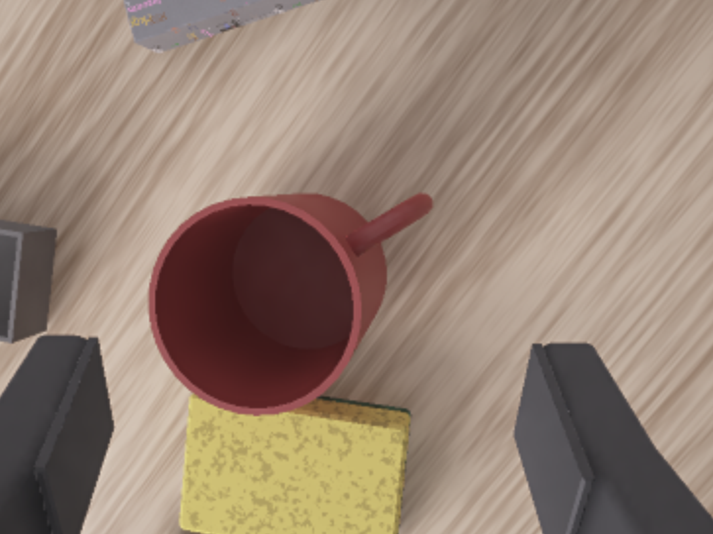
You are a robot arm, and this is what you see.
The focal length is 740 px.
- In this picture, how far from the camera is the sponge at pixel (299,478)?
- 383 millimetres.
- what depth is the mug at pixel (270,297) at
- 402 millimetres.
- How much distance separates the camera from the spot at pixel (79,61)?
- 405 millimetres.
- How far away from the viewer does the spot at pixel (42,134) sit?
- 413 millimetres.
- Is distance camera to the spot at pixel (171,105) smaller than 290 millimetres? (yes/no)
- No.
